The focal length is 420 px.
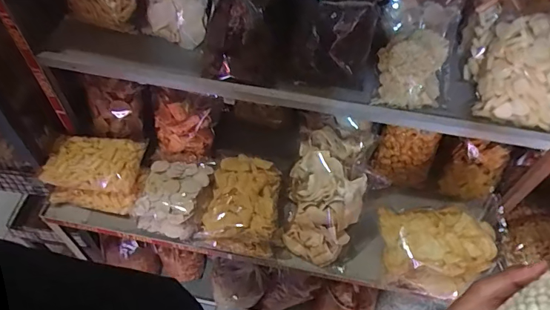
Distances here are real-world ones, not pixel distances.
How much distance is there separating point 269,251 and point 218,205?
0.156 meters

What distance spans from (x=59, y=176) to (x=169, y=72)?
14.68 inches

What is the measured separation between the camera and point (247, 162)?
98.9cm

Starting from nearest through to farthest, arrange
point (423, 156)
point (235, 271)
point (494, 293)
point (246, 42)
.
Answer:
point (494, 293) < point (246, 42) < point (423, 156) < point (235, 271)

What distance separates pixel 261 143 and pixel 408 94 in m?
0.471

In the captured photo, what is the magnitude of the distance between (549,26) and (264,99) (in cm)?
54.2

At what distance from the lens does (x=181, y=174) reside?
99.4 cm

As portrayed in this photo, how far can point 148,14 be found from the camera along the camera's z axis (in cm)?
87.6

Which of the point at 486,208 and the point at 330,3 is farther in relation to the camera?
the point at 486,208

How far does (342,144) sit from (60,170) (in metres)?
0.658

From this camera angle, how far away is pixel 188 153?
3.426 ft

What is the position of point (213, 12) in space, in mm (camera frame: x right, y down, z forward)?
(-122, -281, 817)

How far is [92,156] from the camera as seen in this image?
983 mm

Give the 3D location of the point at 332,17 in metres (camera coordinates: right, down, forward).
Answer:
(0.104, -0.248, 0.748)

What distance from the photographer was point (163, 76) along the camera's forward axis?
33.15 inches

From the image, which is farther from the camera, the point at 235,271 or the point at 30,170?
the point at 235,271

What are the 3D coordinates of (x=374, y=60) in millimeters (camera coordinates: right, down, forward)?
(200, -190, 833)

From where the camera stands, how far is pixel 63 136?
3.365 ft

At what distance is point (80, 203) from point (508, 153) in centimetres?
101.3

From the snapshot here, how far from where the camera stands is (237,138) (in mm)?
1175

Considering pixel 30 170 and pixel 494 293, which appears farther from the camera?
pixel 30 170

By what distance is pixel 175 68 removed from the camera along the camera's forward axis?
2.902 ft

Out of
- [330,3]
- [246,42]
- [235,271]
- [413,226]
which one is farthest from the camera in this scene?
[235,271]
